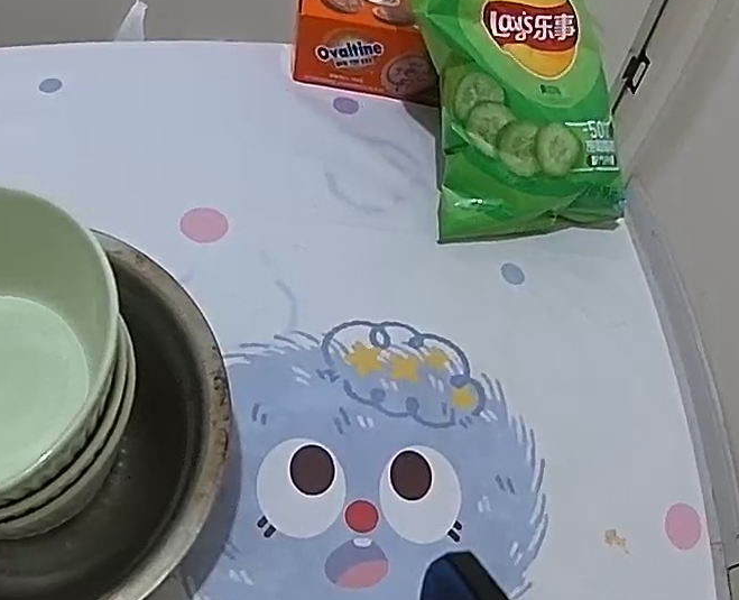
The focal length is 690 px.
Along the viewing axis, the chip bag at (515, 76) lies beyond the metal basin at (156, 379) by 4 in.
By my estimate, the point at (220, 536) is 11 in from the camera.
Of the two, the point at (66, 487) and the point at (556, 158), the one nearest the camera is the point at (66, 487).
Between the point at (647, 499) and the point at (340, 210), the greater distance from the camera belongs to the point at (340, 210).
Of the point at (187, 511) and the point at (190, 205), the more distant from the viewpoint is the point at (190, 205).
